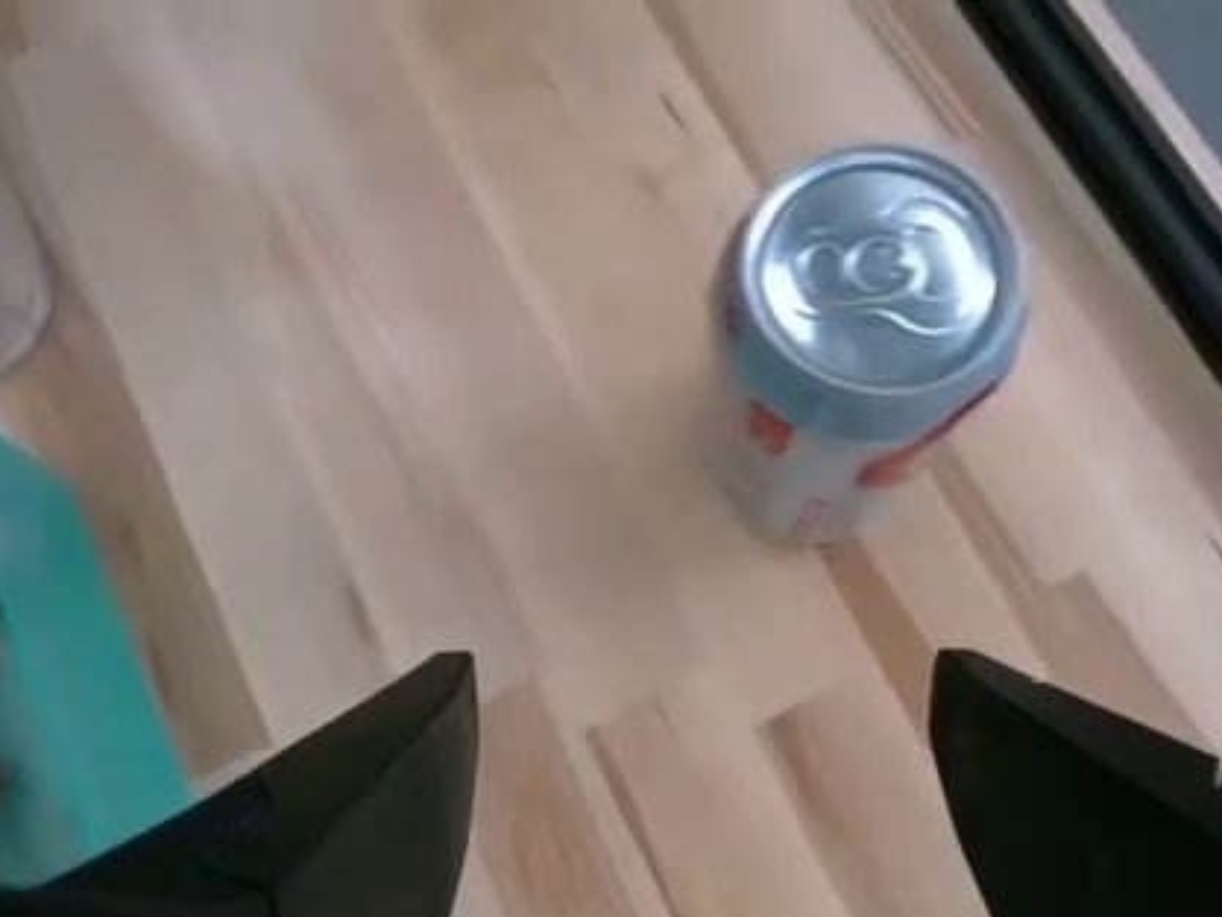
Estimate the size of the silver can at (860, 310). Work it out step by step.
Real size: about 7.0 cm
Endpoints: (739, 432), (984, 187)
Apparent size = sqrt((984 - 739)^2 + (432 - 187)^2) = 346 px
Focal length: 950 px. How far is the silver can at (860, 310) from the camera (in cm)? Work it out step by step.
Depth = focal length * real size / apparent size = 950 * 7.0 / 346 = 19.2 cm
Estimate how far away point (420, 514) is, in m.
0.308
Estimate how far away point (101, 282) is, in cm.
33.2
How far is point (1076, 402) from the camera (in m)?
0.303
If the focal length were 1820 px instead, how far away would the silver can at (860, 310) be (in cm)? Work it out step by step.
Depth = focal length * real size / apparent size = 1820 * 7.0 / 346 = 36.8 cm
